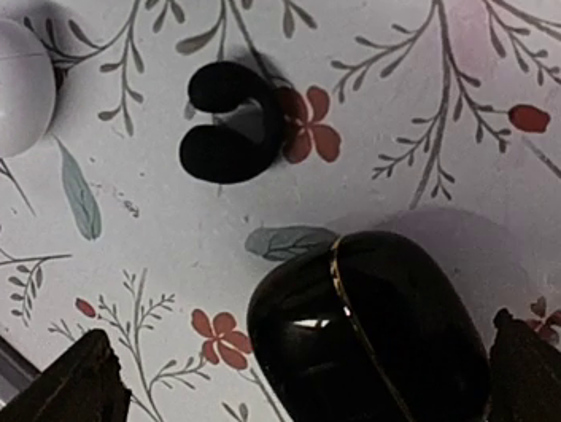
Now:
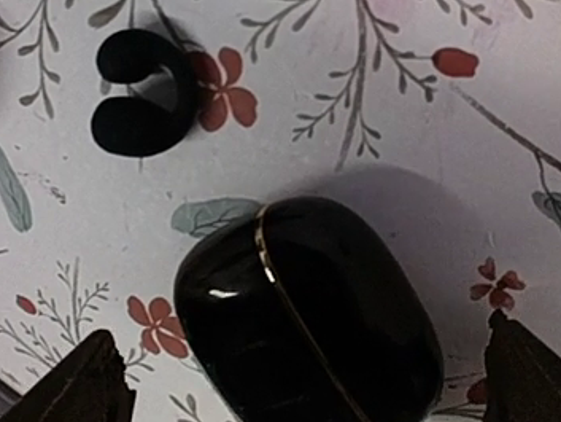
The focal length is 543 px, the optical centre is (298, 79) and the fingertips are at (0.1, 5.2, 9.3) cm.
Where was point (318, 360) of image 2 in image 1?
[384, 387]
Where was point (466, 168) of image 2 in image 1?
[529, 214]
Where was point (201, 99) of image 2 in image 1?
[286, 133]
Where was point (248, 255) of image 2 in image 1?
[323, 282]
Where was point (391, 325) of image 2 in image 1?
[454, 358]
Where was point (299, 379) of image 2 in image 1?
[365, 399]
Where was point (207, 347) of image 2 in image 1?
[276, 365]
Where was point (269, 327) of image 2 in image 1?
[339, 350]
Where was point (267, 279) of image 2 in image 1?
[340, 305]
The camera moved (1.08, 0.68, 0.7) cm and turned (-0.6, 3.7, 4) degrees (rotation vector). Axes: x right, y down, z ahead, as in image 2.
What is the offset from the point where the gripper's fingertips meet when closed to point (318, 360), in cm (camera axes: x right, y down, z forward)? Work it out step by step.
Same point in image 1: (384, 387)
Lens distortion: too large to triangulate
Depth by eye ≈ 7.5 cm
Right of the camera ≈ 0.3 cm
Down from the camera ≈ 4.2 cm
From the fingertips = (right, down, depth) - fingertips = (0.3, 4.2, 7.5) - (0.1, 5.2, 9.3) = (0.2, -1.0, -1.8) cm
Would the fingertips close on that exact spot? maybe
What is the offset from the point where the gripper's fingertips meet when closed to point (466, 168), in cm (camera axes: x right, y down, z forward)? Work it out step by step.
Same point in image 1: (529, 214)
Lens distortion: too large to triangulate
Depth by eye ≈ 9.7 cm
Right of the camera = (x - centre x) * depth / focal length = (466 - 298) * 9.7 / 543 = 3.0 cm
Down from the camera = (y - centre y) * depth / focal length = (168 - 79) * 9.7 / 543 = 1.6 cm
From the fingertips = (right, down, depth) - fingertips = (3.0, 1.6, 9.7) - (0.1, 5.2, 9.3) = (2.9, -3.6, 0.4) cm
Would the fingertips close on that exact spot? no
